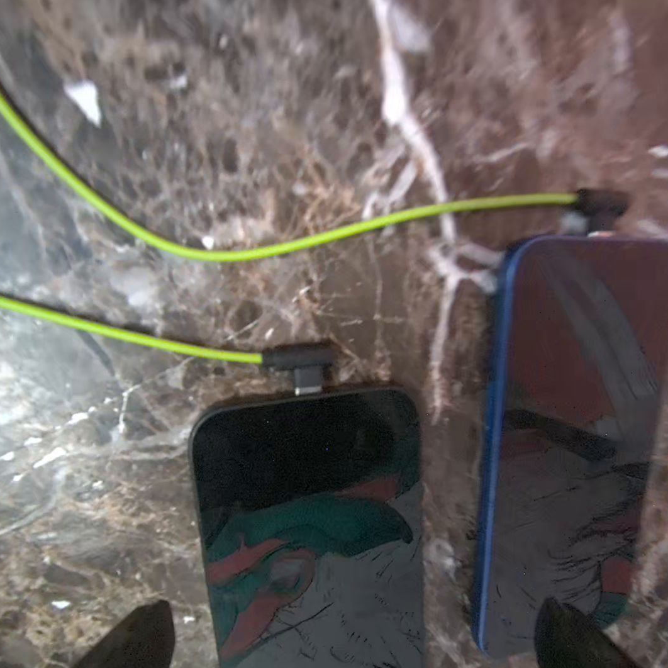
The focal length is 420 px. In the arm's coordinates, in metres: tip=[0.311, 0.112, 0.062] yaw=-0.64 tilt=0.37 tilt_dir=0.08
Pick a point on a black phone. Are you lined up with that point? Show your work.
Black phone: at (313, 520)
Spot straight below the gripper: (313, 523)
Offset right in the image ≈ 0.000 m
Offset up in the image ≈ 0.001 m
Image right, in the arm's axes = (cos(yaw), sin(yaw)) = (cos(-0.64), sin(-0.64)) = (0.802, -0.597)
Image up, in the arm's axes = (-sin(yaw), cos(yaw)) = (0.597, 0.802)
Move = offset right * image right + offset up * image up = 0.000 * (0.802, -0.597) + 0.001 * (0.597, 0.802) = (0.001, 0.001) m
Goal = tip + move = (0.311, 0.112) + (0.001, 0.001) = (0.312, 0.113) m
Distance to move = sqrt(0.001^2 + 0.001^2) = 0.001 m
Lined up (within 0.02 m)? 0.001 < 0.02, so yes
